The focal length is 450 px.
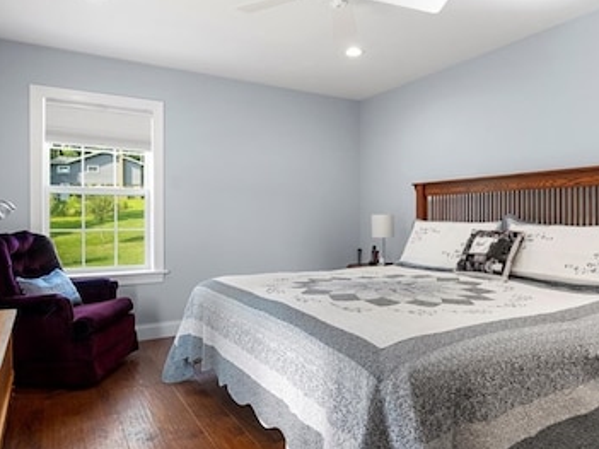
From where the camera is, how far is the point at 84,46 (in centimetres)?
368

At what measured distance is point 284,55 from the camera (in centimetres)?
379

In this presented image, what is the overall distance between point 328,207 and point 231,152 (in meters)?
1.27

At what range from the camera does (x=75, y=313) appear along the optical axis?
3.05 metres

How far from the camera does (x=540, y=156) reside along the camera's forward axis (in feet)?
10.8

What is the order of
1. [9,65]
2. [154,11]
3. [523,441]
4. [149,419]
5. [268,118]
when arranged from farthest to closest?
[268,118]
[9,65]
[154,11]
[149,419]
[523,441]

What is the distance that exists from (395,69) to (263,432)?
3287 millimetres

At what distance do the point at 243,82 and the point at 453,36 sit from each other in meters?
2.08

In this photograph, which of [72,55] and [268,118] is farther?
[268,118]

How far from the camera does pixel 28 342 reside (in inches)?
114

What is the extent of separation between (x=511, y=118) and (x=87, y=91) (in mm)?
3505

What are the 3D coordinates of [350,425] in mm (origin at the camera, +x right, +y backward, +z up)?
(162, -1375, -616)

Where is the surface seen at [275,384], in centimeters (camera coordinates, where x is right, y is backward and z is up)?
(-9, -189, -67)

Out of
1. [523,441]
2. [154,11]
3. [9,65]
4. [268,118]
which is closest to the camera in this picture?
[523,441]

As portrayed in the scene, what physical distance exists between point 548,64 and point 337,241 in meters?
2.74

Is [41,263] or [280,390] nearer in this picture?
[280,390]

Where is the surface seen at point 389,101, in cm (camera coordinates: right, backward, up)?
(100, -479, 134)

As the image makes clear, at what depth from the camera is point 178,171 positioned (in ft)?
13.8

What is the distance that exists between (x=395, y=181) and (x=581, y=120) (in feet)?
6.51

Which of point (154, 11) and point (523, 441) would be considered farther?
point (154, 11)

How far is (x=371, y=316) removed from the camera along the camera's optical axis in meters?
1.83

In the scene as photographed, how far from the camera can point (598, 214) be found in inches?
113

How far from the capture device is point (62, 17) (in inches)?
124
